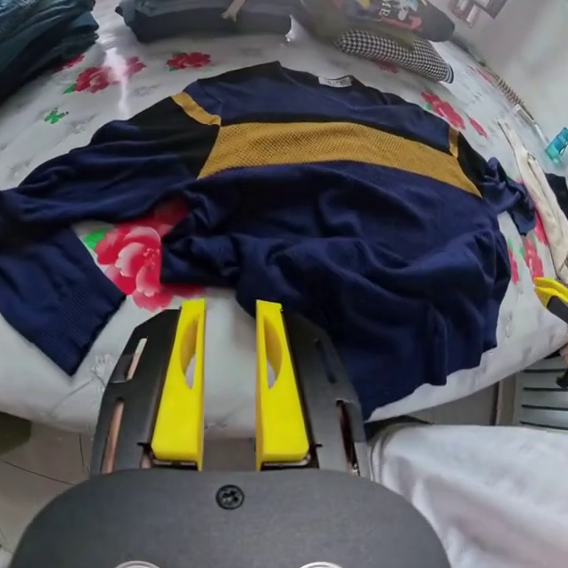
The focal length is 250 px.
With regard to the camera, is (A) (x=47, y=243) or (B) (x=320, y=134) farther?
(B) (x=320, y=134)

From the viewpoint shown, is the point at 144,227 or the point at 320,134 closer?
the point at 144,227

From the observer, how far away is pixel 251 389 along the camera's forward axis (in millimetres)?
252

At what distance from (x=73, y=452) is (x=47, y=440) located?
0.199 meters

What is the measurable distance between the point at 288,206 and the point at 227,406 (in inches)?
9.70

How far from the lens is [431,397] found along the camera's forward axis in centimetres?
32.0

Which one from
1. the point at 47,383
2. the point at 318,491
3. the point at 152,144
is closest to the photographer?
the point at 318,491

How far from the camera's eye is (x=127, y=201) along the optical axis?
271 mm

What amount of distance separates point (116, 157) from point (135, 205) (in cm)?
9.4

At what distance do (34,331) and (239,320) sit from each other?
0.836 ft

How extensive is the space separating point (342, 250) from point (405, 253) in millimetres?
126

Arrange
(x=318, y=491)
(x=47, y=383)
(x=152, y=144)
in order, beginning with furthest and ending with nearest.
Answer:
1. (x=152, y=144)
2. (x=47, y=383)
3. (x=318, y=491)

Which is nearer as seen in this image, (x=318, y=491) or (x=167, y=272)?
(x=318, y=491)

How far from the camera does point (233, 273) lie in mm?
264

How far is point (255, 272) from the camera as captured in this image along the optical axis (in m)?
0.245

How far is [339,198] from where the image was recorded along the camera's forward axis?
1.070 feet

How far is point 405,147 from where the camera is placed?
0.418 m

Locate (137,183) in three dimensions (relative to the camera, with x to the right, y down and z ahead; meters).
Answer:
(-0.190, -0.140, 0.284)

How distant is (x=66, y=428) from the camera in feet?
0.643

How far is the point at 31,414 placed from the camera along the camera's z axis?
0.180 m

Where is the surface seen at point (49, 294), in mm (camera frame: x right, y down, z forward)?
(-284, 8, 218)

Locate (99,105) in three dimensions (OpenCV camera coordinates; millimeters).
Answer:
(-321, -347, 315)

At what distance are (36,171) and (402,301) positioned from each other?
21.34 inches
